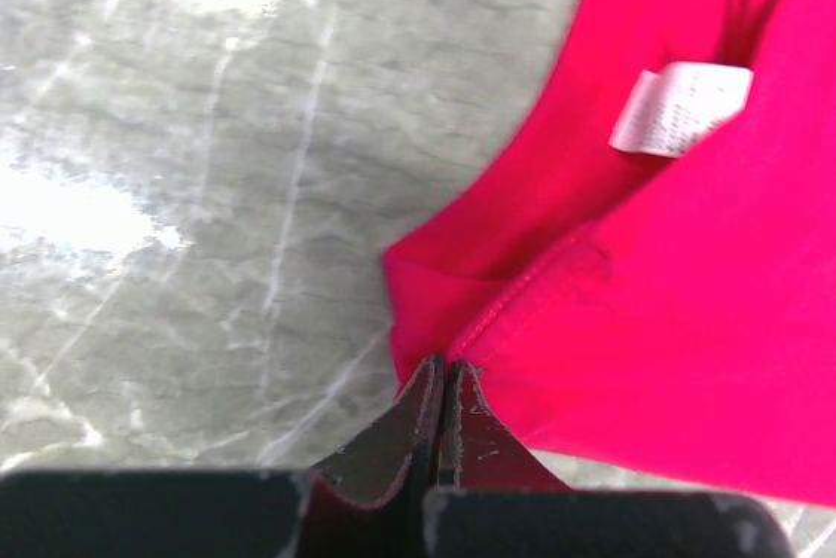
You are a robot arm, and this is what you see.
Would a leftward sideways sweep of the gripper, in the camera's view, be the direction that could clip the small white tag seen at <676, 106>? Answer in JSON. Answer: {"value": "no"}
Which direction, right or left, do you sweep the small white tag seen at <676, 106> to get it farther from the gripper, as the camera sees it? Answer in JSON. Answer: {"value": "right"}
